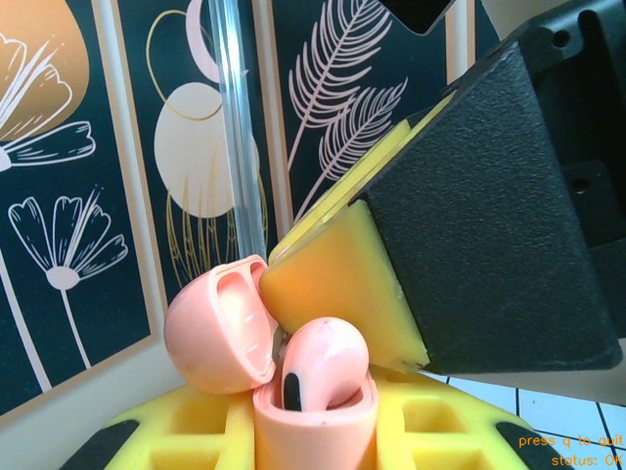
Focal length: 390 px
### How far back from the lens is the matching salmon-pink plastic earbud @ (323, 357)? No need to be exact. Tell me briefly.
Looks like 7 centimetres.

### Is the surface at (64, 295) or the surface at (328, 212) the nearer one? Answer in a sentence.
It's the surface at (328, 212).

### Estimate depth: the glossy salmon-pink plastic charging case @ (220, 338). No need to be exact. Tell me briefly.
Roughly 7 centimetres.

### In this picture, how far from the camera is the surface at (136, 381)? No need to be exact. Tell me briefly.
About 60 centimetres from the camera.

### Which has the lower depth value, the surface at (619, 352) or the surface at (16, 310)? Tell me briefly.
Going with the surface at (619, 352).

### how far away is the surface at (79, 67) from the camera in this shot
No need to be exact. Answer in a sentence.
The depth is 52 centimetres.

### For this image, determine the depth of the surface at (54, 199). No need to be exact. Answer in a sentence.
That's 49 centimetres.

